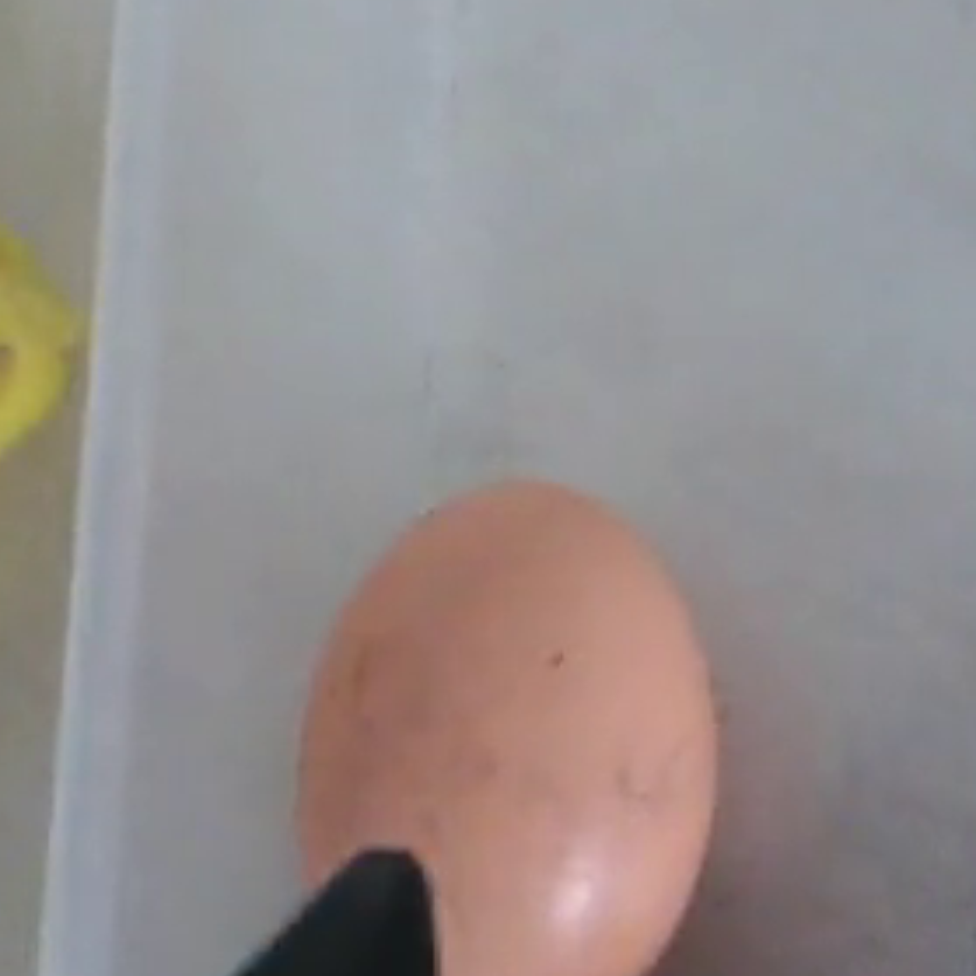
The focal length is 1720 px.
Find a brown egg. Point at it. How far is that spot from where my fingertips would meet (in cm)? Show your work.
Where the fingertips would meet: pixel (713, 973), depth ≈ 12.0 cm
Brown egg: pixel (512, 729), depth ≈ 15.8 cm
Forward = object depth − fingertip depth = 15.8 − 12.0 = 3.8 cm
Right of the fingertips ≈ -1.9 cm
Down from the fingertips ≈ -1.2 cm
Distance = √(forward² + right² + down²) = √(3.8² + (-1.9)² + (-1.2)²) = 4.4 cm
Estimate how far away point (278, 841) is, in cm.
22.0
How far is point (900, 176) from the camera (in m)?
0.208
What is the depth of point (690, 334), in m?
0.213
